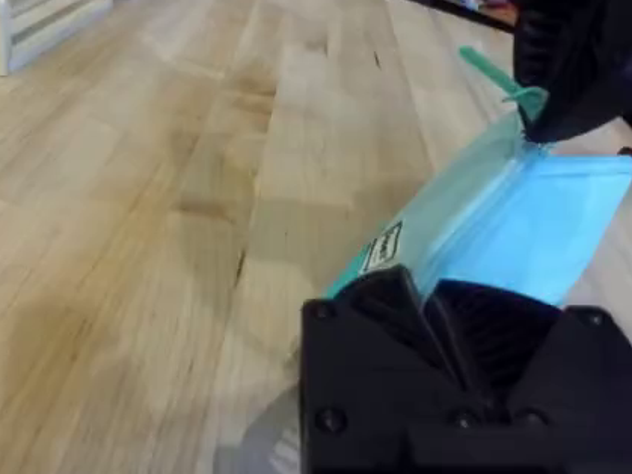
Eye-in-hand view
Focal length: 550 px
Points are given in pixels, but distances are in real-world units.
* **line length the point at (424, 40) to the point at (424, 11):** 6.4 in
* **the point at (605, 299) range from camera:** 14.9 in
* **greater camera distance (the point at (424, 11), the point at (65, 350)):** The point at (424, 11)
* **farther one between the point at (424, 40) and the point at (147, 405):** The point at (424, 40)
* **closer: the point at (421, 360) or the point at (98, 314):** The point at (421, 360)
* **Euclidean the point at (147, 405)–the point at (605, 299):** 12.2 in
